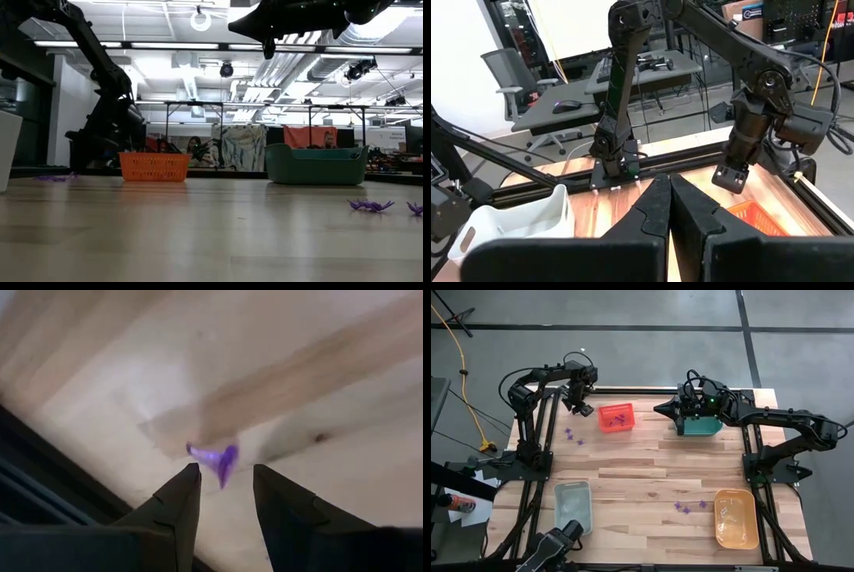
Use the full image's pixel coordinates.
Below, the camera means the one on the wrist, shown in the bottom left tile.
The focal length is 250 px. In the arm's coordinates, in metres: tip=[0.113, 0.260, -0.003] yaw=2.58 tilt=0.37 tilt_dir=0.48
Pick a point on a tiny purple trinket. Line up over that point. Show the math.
Tiny purple trinket: pixel (217, 459)
Going straight down, the gripper lands at: (231, 466)
Gap right in the picture: about -0.007 m
Gap up in the picture: about 0.003 m
Picture right, in the arm's axes = (cos(yaw), sin(yaw)) = (cos(2.58), sin(2.58)) = (-0.846, 0.533)
Picture up, in the arm's axes = (-sin(yaw), cos(yaw)) = (-0.533, -0.846)
Move = gap right * picture right + gap up * picture up = -0.007 * (-0.846, 0.533) + 0.003 * (-0.533, -0.846) = (0.004, -0.006) m
Goal = tip + move = (0.113, 0.260) + (0.004, -0.006) = (0.117, 0.254) m
Length of the move = sqrt(0.004^2 + (-0.006)^2) = 0.007 m
Lined up to begin with (within 0.02 m)? 0.007 < 0.02, so yes
